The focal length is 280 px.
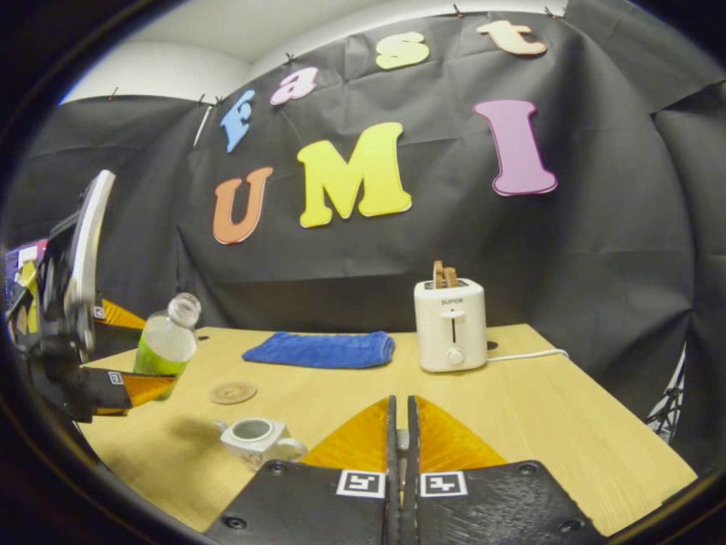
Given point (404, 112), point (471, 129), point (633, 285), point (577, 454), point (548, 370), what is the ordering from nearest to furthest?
point (577, 454) → point (548, 370) → point (633, 285) → point (471, 129) → point (404, 112)

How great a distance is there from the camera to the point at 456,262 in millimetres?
633

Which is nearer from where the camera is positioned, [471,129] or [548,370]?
[548,370]

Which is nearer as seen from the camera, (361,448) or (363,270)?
(361,448)

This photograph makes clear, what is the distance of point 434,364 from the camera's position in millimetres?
442

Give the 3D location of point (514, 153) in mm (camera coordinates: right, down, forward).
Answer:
(343, -325, 509)

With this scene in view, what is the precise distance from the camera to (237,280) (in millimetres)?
915

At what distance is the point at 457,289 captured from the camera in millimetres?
442

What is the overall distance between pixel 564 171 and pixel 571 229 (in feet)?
0.53

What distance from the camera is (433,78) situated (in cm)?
62.6

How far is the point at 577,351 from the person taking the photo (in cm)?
49.3

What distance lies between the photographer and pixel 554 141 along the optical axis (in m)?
0.46

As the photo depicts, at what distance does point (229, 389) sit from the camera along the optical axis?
0.42 m

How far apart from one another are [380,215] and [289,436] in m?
0.62

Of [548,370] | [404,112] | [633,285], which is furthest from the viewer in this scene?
[404,112]

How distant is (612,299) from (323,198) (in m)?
0.85

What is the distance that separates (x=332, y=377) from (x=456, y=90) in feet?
2.92

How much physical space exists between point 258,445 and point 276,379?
0.30m

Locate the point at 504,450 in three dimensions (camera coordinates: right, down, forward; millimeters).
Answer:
(139, 215, 198)

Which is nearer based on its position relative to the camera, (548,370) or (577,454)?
(577,454)

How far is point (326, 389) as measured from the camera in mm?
423

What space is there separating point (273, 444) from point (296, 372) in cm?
31.8

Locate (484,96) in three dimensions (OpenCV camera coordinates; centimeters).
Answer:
(30.7, -56.2, 55.0)
